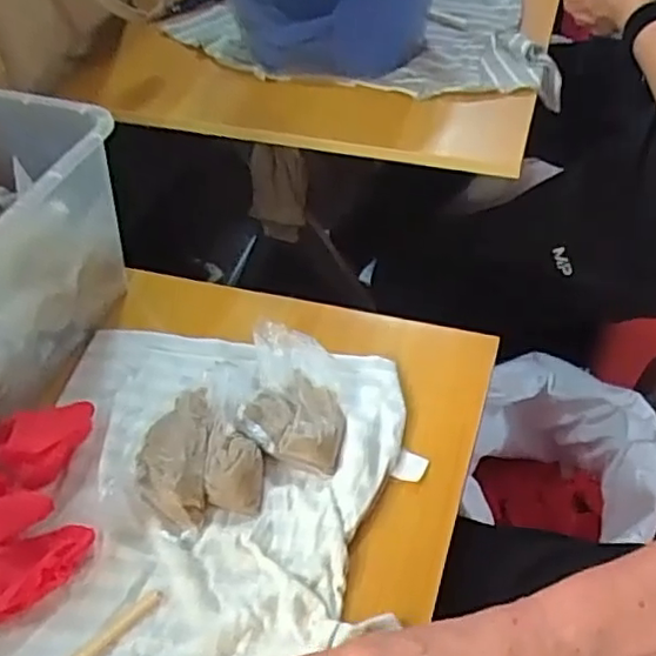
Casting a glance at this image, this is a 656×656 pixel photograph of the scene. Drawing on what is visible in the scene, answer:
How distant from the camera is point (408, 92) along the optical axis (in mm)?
668

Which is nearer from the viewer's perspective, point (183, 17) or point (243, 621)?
point (243, 621)

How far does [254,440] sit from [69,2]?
1.506 ft

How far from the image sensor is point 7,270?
490mm

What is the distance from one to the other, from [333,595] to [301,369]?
0.162 metres

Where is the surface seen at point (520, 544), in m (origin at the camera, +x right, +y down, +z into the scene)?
(0.128, 0.144, 0.455)

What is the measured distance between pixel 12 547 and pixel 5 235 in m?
0.190

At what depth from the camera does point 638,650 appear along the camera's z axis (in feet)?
0.972

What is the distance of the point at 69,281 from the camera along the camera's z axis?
0.515 m

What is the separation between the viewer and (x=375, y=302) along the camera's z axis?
3.974 ft

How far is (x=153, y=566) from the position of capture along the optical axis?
17.12 inches

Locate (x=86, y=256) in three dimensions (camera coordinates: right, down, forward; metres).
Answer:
(-0.164, -0.049, 0.525)

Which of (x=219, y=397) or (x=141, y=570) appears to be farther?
(x=219, y=397)

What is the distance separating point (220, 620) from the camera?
0.405 meters

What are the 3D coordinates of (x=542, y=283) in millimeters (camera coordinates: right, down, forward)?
(229, -47, 729)

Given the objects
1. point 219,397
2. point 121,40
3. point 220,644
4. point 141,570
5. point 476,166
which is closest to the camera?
point 220,644

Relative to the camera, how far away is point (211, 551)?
1.418 feet

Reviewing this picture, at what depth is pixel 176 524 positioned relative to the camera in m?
0.444

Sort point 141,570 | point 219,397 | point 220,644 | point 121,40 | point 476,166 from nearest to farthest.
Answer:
point 220,644 < point 141,570 < point 219,397 < point 476,166 < point 121,40

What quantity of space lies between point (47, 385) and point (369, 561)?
10.53 inches

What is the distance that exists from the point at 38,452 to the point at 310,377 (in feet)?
0.571

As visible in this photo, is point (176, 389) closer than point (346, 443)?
No

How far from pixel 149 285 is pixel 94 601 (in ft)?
0.867
